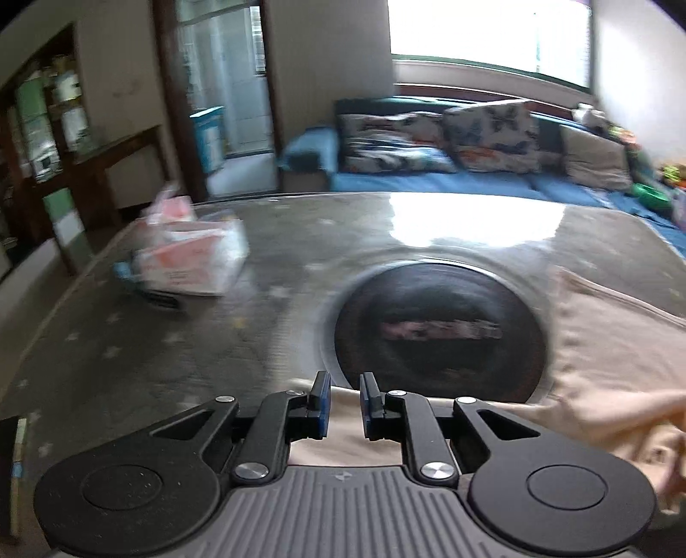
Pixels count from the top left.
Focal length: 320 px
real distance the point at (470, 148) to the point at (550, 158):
63.3 centimetres.
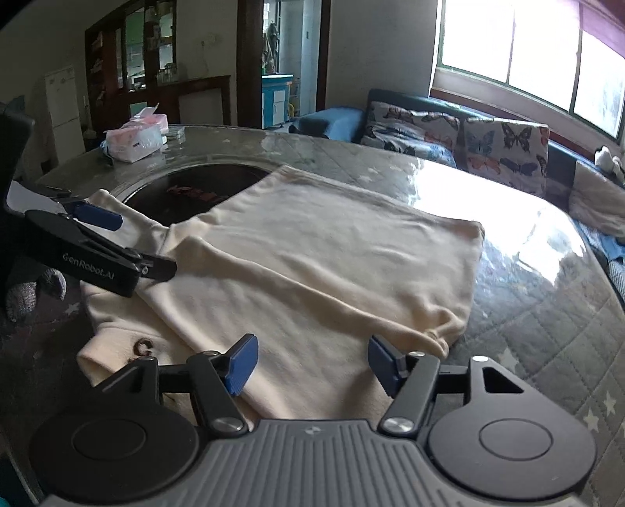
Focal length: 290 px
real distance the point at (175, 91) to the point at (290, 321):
234.9 centimetres.
